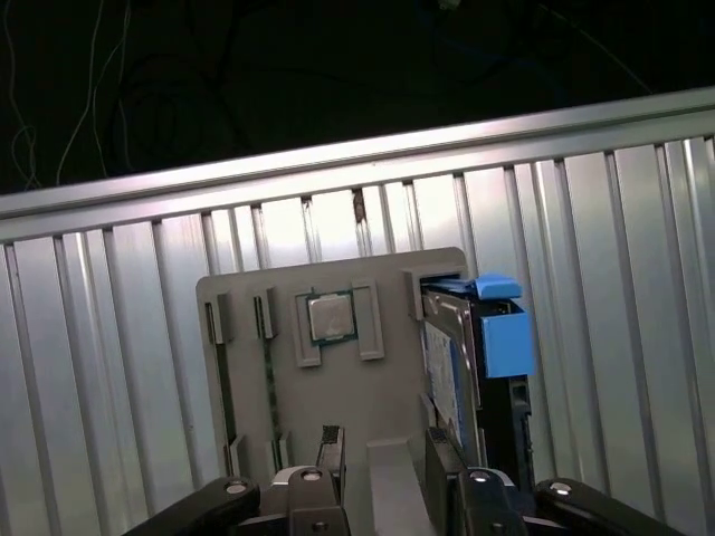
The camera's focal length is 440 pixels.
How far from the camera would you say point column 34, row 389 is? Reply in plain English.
Point column 34, row 389 appears at a camera distance of 34.7 centimeters.

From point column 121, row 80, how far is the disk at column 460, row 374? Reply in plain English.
Straight-line distance, point column 121, row 80 to the disk at column 460, row 374: 119.4 centimeters.

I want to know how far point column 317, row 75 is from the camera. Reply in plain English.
The scene depth at point column 317, row 75 is 105.5 centimeters.

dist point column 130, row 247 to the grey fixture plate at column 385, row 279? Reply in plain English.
The actual distance between point column 130, row 247 and the grey fixture plate at column 385, row 279 is close to 20.3 centimeters.

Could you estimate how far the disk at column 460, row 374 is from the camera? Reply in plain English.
Measured from the camera, the disk at column 460, row 374 is 21.3 centimeters away.

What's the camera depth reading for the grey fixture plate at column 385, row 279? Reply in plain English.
The camera's distance to the grey fixture plate at column 385, row 279 comes out to 33.8 centimeters.

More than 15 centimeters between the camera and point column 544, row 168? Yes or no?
Yes

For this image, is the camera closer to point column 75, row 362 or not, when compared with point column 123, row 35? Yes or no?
Yes

